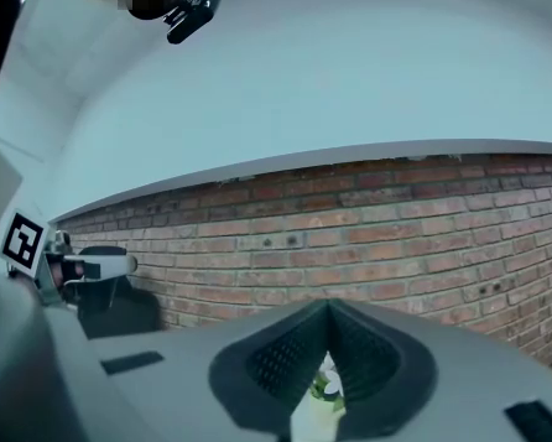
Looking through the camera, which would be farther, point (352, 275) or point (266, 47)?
point (266, 47)

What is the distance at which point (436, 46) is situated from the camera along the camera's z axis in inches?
14.74

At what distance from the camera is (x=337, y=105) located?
0.477 metres

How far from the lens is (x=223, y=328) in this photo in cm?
7.8

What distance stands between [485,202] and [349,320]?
72.4 centimetres

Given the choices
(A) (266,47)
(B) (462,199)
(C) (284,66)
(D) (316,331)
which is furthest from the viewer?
(A) (266,47)

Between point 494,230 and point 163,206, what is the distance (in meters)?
1.340

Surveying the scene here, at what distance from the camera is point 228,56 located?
72.1 cm

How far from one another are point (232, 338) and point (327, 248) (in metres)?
0.523

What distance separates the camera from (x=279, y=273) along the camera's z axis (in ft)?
1.986

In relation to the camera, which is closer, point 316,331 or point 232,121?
point 316,331

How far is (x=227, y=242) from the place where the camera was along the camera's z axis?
69.5 centimetres

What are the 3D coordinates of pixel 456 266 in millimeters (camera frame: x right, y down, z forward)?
(536, 158, 398)

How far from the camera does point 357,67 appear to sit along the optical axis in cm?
47.8

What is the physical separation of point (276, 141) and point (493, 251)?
79.4 cm

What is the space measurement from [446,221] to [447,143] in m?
0.248

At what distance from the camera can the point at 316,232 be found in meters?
0.582

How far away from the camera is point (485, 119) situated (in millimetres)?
291

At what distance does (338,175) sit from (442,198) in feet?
1.188

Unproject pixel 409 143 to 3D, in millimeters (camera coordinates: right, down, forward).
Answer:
(355, -214, 395)

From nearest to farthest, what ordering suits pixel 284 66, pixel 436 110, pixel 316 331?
pixel 316 331, pixel 436 110, pixel 284 66

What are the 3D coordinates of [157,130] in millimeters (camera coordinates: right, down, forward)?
(-555, -389, 766)

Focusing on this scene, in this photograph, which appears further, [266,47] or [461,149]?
[266,47]
